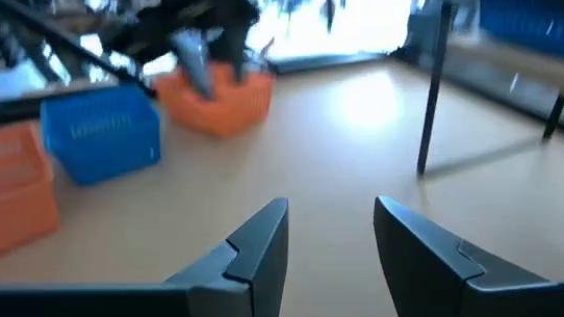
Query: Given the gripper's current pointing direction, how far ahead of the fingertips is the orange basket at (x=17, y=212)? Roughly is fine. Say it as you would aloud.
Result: One hundred fifty-six millimetres
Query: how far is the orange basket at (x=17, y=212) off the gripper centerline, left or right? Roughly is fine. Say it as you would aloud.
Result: Left by two hundred fifty-seven millimetres
